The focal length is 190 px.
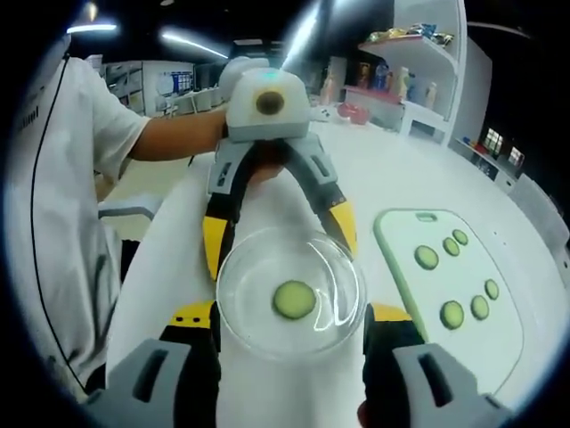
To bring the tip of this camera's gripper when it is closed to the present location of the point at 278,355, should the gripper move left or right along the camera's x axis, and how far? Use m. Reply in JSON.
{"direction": "left", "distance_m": 0.023}

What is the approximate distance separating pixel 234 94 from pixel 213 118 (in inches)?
5.13

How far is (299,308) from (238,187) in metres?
0.109

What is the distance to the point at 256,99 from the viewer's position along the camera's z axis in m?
0.126

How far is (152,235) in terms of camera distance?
0.172 m

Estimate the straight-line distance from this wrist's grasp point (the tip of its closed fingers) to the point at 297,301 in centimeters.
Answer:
1.4

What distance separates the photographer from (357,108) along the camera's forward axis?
626mm

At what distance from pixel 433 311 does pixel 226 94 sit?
27.3 centimetres

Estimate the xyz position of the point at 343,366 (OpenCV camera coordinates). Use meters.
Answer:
(0.034, 0.107, 0.097)

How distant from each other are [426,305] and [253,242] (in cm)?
16.5

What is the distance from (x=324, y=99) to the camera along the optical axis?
105.5cm

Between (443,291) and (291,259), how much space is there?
0.158 metres

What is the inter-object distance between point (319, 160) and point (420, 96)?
3.557ft

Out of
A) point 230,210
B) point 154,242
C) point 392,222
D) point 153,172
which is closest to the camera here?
point 230,210

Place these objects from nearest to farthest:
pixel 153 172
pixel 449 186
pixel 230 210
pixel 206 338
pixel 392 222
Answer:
1. pixel 206 338
2. pixel 230 210
3. pixel 392 222
4. pixel 449 186
5. pixel 153 172

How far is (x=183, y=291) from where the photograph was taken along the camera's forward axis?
0.131 meters

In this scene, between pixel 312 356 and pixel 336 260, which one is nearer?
pixel 312 356

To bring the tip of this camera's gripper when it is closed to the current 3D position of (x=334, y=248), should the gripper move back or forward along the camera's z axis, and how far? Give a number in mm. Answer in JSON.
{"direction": "forward", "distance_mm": 19}

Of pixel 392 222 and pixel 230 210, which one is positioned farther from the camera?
pixel 392 222

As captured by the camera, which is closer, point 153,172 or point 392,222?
point 392,222

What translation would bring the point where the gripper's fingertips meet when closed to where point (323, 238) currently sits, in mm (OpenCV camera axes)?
(12, -36, 22)

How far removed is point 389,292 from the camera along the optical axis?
145mm

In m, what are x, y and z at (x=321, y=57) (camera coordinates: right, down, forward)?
(0.908, -5.230, 4.607)

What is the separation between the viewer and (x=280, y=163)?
194 millimetres

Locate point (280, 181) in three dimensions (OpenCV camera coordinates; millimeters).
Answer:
(-20, -48, 274)

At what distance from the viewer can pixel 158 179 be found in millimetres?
1817

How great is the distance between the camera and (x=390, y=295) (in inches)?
5.60
